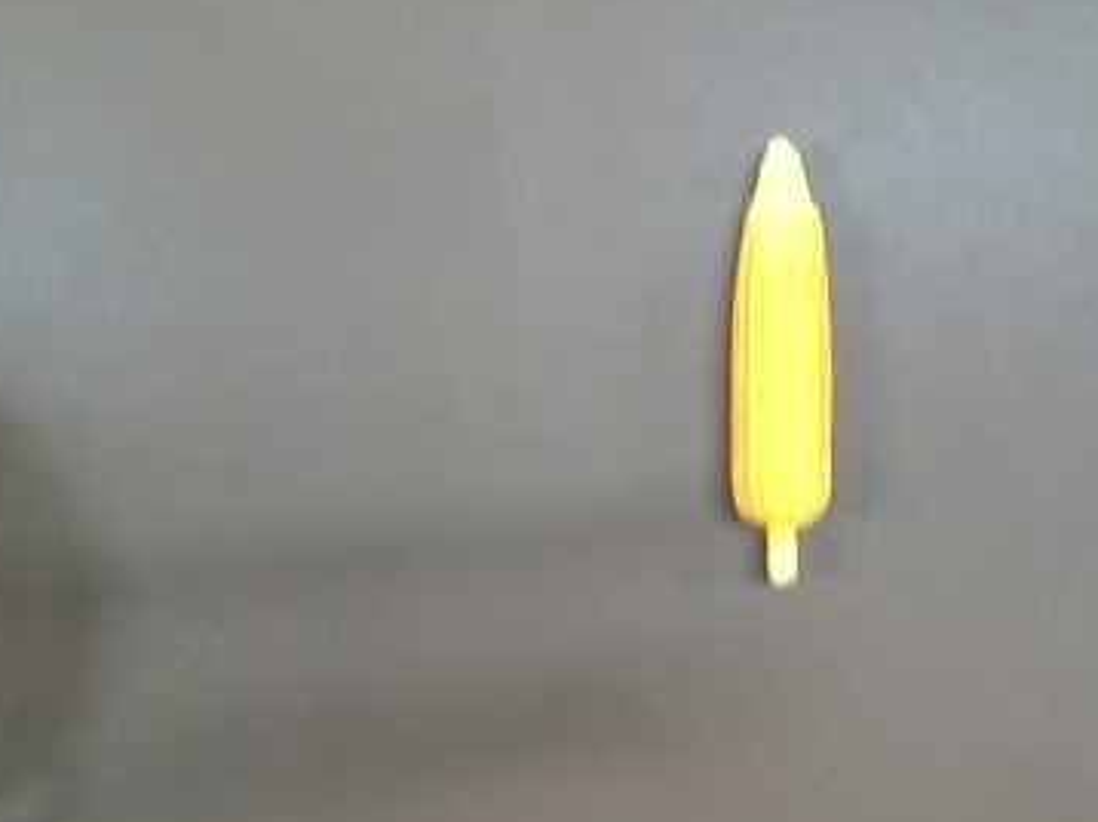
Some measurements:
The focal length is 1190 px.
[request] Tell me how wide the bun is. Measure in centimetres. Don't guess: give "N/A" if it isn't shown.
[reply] N/A
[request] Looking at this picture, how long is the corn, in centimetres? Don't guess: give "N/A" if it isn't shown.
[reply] 21.8
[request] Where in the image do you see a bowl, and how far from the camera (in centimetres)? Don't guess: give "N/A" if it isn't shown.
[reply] N/A
